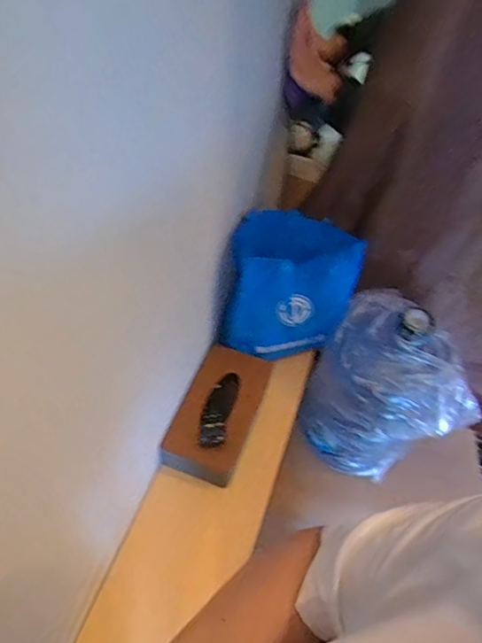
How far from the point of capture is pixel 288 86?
0.961 metres

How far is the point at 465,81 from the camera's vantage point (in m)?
0.531

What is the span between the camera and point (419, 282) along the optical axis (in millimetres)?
1228

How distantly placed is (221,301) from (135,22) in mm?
477

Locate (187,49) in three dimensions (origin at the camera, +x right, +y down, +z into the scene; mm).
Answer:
(-87, -443, 804)

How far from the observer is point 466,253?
1.100m

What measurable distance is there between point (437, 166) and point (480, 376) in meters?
0.740

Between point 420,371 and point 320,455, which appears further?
point 320,455

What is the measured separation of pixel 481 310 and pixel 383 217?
31.0 centimetres

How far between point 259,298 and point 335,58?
602 mm

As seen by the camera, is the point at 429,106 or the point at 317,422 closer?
the point at 429,106

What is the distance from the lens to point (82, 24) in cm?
78.9

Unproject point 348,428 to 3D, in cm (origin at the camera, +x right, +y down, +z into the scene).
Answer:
(21.4, 21.3, 98.4)

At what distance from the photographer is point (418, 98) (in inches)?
26.18

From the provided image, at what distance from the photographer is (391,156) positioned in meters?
0.909

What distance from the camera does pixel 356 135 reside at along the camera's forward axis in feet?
3.056

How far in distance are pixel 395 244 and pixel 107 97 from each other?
2.315 feet

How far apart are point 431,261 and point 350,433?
1.495 feet

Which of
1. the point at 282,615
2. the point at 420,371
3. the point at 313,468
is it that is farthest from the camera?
the point at 313,468

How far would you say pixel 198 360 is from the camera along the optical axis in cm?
92.2

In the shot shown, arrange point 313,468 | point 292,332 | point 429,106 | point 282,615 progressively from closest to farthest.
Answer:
point 282,615
point 429,106
point 292,332
point 313,468

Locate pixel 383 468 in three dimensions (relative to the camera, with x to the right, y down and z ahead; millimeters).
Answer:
(321, 333, 1115)
